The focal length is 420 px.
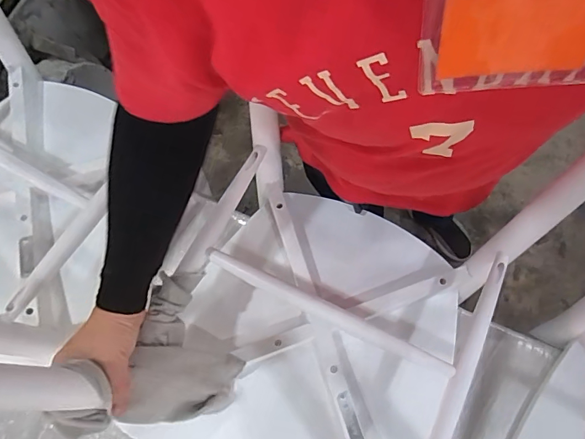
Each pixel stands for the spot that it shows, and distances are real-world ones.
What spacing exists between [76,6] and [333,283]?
1.08 m

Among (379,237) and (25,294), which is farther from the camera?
(379,237)

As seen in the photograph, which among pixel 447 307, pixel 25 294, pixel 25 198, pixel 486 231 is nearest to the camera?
pixel 25 294

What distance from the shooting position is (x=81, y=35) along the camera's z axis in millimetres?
1244

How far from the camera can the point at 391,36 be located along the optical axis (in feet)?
0.72

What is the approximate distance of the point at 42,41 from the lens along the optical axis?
3.705 feet

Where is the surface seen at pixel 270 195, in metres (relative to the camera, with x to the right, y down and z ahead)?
(-0.031, -0.039, 0.694)

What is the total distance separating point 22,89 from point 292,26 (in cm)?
74.8

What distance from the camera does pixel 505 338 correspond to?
2.121ft

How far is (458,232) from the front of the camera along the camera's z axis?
1361mm

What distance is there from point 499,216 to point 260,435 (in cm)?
115.4

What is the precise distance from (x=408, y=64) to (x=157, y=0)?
0.15m

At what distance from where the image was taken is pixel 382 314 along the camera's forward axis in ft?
2.05

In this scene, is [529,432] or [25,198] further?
[25,198]

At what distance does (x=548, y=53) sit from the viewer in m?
0.22

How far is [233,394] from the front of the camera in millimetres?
617

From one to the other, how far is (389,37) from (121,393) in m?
0.45

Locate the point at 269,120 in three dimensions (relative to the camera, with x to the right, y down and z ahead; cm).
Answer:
(-2.8, -13.8, 59.9)

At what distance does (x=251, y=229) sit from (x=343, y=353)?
25.0 centimetres

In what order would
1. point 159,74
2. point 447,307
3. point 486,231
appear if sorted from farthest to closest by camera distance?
1. point 486,231
2. point 447,307
3. point 159,74

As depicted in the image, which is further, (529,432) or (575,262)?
(575,262)

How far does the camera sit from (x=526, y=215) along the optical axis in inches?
19.46

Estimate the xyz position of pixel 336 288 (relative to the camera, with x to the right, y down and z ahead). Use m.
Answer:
(0.071, 0.106, 0.652)
